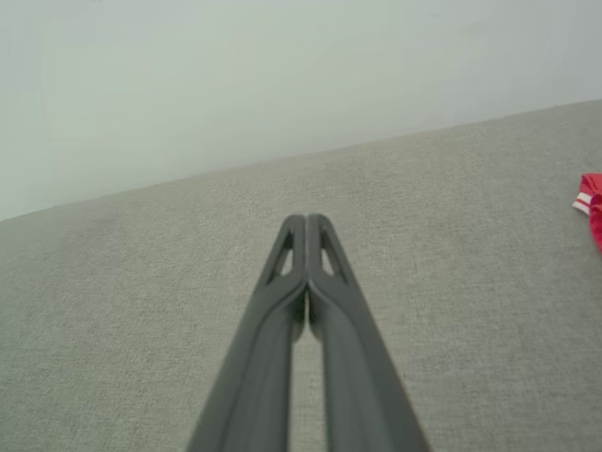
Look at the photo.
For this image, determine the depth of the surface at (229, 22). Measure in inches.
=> Roughly 22.6in.
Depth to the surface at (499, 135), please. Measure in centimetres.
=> Roughly 40.2cm.
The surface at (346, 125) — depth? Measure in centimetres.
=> Roughly 65.0cm.
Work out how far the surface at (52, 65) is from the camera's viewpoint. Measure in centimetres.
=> Roughly 65.6cm.
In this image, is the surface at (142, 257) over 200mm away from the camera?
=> Yes.
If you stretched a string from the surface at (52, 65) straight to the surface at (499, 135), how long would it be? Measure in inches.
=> Roughly 28.7in.
